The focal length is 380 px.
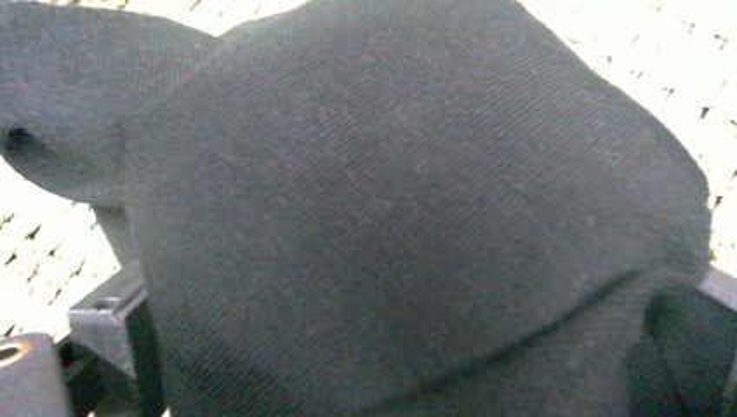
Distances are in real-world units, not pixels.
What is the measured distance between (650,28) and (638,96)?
0.99 inches

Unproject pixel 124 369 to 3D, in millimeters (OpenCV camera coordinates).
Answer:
(-40, 27, 62)

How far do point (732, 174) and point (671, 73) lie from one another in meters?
0.036

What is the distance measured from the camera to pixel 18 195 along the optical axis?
0.374ft

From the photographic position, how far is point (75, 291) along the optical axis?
0.353 ft

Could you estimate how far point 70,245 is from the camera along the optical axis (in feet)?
0.363

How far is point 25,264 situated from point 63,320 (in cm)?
2.1

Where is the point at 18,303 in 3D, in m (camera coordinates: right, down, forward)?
(-0.100, 0.027, 0.107)

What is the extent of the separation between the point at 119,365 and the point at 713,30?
184 mm

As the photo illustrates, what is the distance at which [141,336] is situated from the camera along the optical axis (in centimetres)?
6.4

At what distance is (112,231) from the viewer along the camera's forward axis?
0.347 ft

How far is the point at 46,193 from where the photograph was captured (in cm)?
11.4

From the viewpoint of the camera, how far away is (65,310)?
0.107 meters

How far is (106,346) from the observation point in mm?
60

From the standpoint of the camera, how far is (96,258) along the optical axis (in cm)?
10.9

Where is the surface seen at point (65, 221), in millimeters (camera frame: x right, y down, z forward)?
(-91, 4, 112)
